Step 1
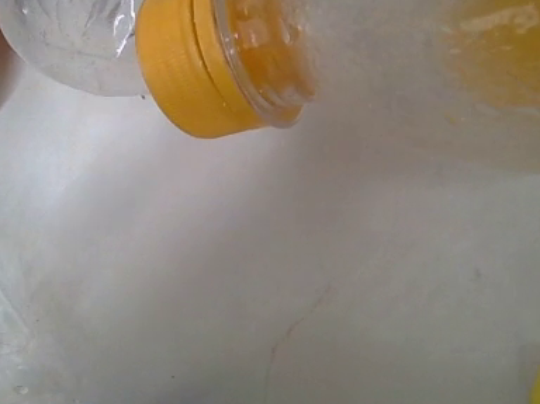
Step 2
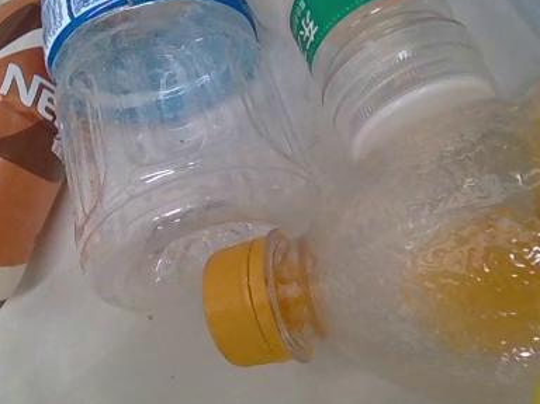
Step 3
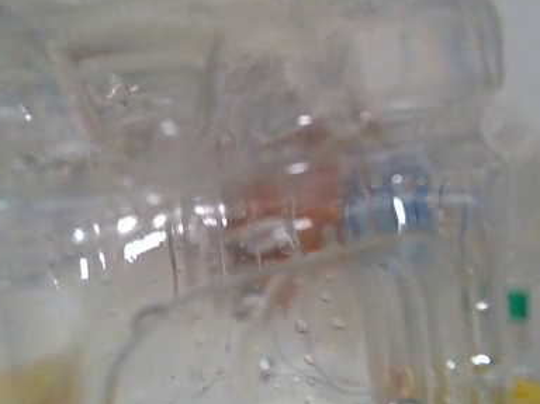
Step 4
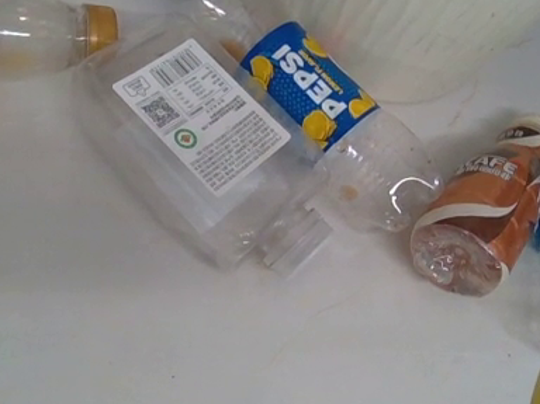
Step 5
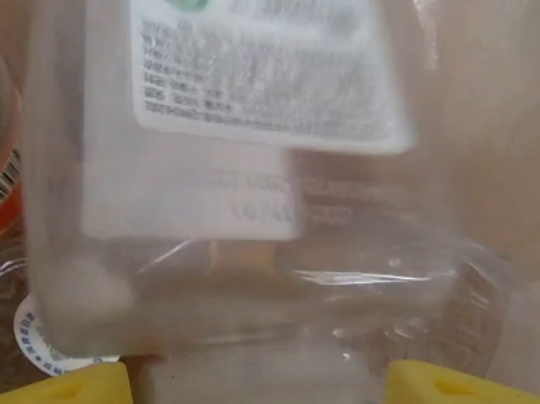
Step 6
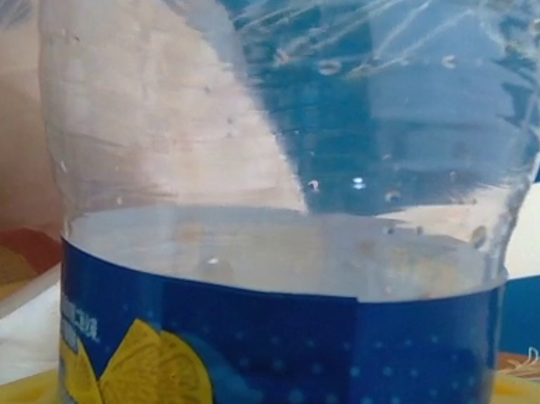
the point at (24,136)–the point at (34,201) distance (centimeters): 4.2
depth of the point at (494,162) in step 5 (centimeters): 22.0
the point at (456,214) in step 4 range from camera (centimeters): 31.8
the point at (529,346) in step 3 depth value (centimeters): 37.5
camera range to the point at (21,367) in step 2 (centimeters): 19.5
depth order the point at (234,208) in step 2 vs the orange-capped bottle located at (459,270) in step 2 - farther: point at (234,208) in step 2
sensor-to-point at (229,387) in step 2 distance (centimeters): 16.5
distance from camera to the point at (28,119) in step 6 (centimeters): 22.6
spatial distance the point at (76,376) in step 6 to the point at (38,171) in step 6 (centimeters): 21.5
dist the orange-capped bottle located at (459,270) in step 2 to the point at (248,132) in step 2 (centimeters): 7.8
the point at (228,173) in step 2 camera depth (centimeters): 15.0
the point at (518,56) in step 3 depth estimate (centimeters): 45.4
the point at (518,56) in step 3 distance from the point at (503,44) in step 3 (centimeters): 1.7
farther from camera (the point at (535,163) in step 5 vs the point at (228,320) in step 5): point at (535,163) in step 5
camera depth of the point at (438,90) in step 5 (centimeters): 23.0
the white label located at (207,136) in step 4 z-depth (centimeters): 30.1
